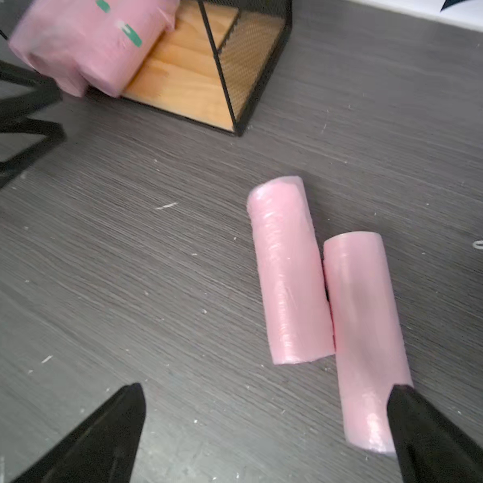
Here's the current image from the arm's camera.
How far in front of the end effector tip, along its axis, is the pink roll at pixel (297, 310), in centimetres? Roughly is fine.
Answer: 9 centimetres
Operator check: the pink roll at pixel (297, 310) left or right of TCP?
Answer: right
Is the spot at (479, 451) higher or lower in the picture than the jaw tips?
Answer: lower
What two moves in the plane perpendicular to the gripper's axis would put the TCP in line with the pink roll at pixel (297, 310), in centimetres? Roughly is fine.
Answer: right 2 centimetres, down 4 centimetres
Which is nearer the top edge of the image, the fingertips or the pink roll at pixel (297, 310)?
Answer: the pink roll at pixel (297, 310)
